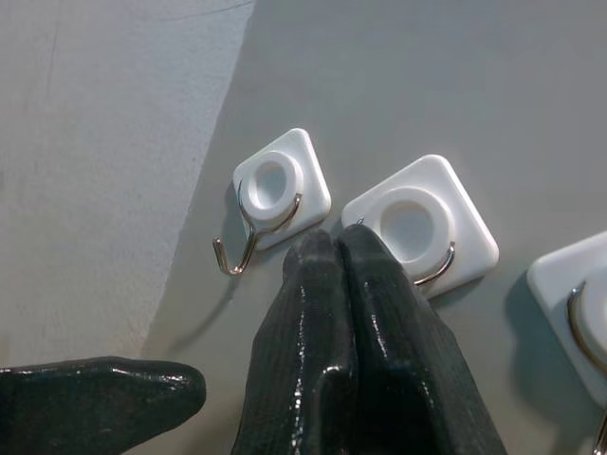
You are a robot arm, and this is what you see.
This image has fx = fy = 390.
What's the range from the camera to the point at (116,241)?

22.7 cm

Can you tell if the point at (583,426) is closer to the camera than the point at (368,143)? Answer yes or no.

yes

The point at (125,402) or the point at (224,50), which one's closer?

the point at (125,402)

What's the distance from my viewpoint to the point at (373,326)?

6.2 cm

